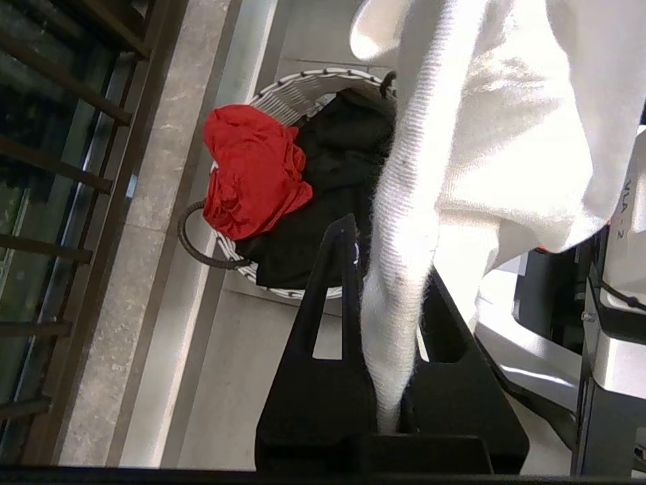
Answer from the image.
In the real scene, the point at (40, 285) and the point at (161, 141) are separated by 31.3 centimeters, point to point.
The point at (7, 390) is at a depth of 70.5 centimeters.
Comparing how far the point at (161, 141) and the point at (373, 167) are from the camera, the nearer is the point at (373, 167).
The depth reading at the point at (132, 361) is 75.1 centimeters.
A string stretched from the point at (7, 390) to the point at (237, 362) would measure 43.1 centimeters.
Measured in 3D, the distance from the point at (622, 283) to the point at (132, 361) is 72.0 centimeters.
